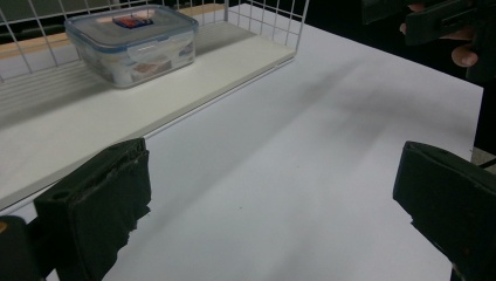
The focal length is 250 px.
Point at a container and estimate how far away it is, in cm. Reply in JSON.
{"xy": [132, 43], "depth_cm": 24.7}
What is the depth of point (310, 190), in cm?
22.0
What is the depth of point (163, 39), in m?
0.271
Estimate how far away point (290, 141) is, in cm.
26.4
